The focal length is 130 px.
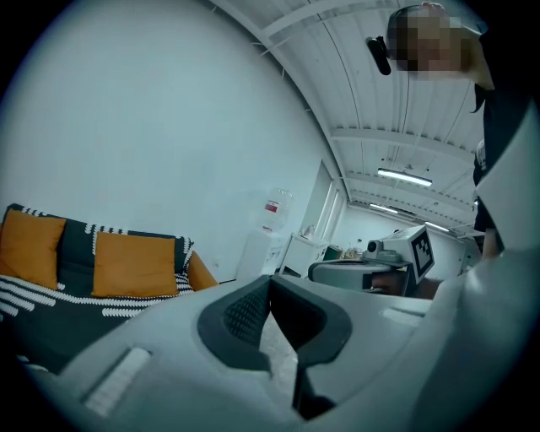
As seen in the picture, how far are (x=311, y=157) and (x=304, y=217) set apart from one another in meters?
1.096

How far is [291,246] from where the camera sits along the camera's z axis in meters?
2.076

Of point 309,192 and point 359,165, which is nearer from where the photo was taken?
point 309,192

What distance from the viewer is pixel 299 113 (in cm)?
150.6

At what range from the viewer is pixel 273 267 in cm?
130.3

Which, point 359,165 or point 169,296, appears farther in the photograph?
point 359,165

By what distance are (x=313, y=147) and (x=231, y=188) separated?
1701mm

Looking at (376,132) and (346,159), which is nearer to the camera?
(376,132)

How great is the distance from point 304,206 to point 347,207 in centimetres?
342.6

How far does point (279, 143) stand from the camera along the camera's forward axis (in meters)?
1.386

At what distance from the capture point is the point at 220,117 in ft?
2.733

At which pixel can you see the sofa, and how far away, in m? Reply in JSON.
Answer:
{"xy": [197, 271], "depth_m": 0.747}

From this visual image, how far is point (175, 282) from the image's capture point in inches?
24.18

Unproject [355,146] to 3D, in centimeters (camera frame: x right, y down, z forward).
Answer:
(178.1, -143.6, 217.6)

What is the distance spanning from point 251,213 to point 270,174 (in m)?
0.499

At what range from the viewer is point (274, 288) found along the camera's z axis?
94 millimetres

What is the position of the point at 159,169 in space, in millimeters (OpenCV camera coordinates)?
(-720, -299, 645)

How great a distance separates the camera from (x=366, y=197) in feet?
12.833
